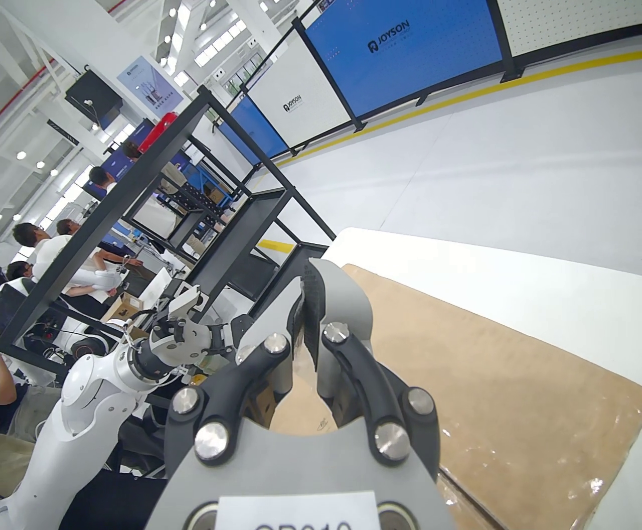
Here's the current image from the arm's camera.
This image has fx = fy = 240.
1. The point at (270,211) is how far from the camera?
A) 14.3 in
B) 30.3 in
B)
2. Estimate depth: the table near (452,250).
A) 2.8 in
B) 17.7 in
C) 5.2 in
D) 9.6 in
B)
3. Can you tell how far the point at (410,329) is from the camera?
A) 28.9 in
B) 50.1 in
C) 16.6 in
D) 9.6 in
D)
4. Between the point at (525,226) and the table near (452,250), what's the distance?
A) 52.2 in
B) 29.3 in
B)
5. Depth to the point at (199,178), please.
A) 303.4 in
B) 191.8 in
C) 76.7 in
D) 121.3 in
D)
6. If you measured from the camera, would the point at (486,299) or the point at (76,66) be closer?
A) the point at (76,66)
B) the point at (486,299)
B)
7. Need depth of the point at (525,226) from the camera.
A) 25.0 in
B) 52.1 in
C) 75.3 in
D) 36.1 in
D)
